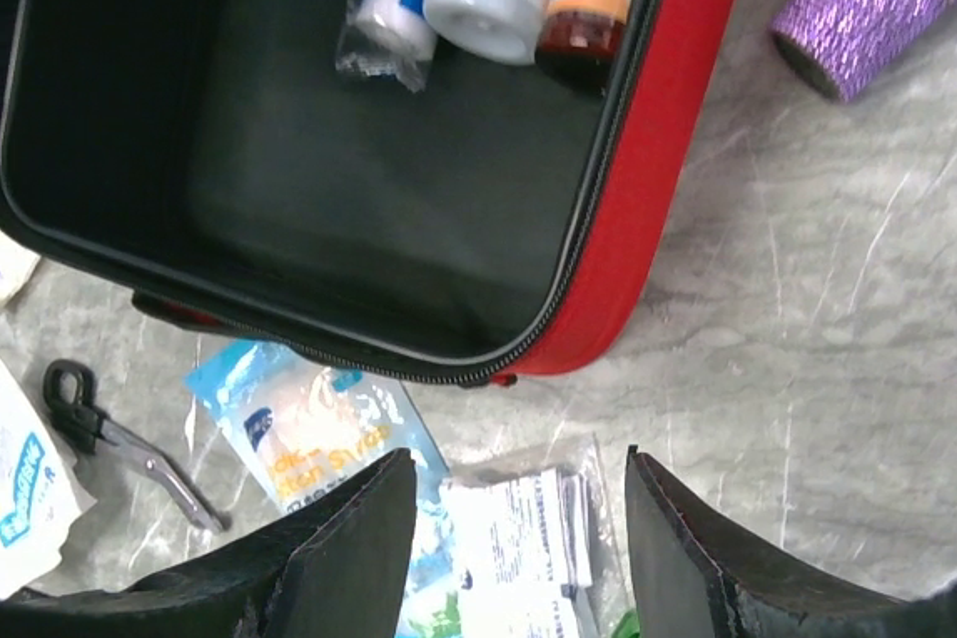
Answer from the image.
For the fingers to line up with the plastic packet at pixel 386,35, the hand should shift 2.2 inches to the left.
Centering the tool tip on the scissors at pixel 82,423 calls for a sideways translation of 9.8 inches to the left.
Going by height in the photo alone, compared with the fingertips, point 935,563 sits lower.
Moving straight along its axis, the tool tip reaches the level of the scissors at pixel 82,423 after 5.0 inches.
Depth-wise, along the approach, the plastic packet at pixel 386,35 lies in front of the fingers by 7.1 inches.
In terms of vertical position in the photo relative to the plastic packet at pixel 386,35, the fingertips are further down.
